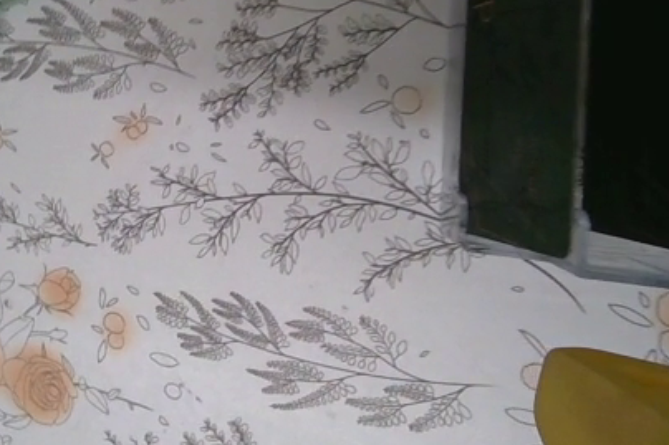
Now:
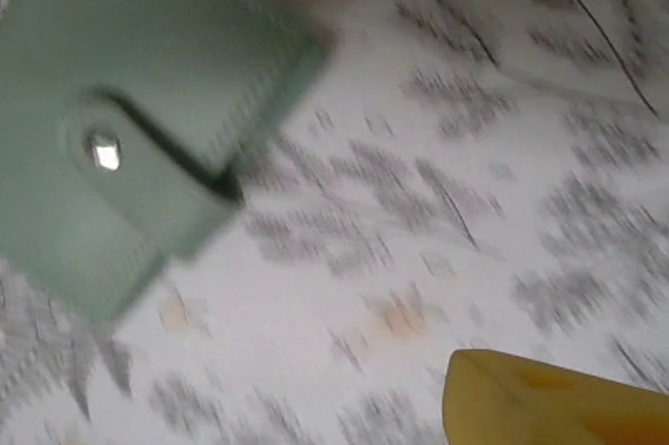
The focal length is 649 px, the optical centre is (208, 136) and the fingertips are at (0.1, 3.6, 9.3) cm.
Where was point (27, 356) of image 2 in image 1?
out of view
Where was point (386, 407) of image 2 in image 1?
[123, 199]
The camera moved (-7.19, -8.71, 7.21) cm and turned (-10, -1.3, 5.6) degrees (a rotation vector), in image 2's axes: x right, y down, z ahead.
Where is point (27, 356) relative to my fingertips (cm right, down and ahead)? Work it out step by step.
Match in image 1: out of view, so can't triangulate
Estimated depth ≈ 21.2 cm
Right of the camera = (x - centre x) * depth / focal length = (27 - 208) * 21.2 / 649 = -5.9 cm
Down from the camera = (y - centre y) * depth / focal length = (356 - 136) * 21.2 / 649 = 7.2 cm
From the fingertips = (right, down, depth) - fingertips = (-5.9, 7.2, 21.2) - (0.1, 3.6, 9.3) = (-6.0, 3.6, 11.9) cm
Between the fingers? no
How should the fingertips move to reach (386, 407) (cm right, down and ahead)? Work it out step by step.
Match in image 1: (123, 199)
Lens distortion: small
With the camera's turn undone = (123, 199) rotated by (10, 1.3, -5.6) degrees = (139, 93)
Disparity in y = 93 - 407 = -314 px
Pixels from centre = 93 - 136 = -43 px
Depth = (focal length * move down - pixels from centre * move ahead) / disparity = (649 * (-8.71) - (-43) * 7.21) / (-314) = (-5652.79 - (-310.03)) / (-314) = -5342.76 / (-314) = 17.0 cm
Right of the camera = (x - centre x) * depth / focal length = (386 - 208) * 17.0 / 649 = 4.7 cm
Down from the camera = (y - centre y) * depth / focal length = (407 - 136) * 17.0 / 649 = 7.1 cm
From the fingertips = (right, down, depth) - fingertips = (4.7, 7.1, 17.0) - (0.1, 3.6, 9.3) = (4.6, 3.5, 7.7) cm
Between the fingers? no
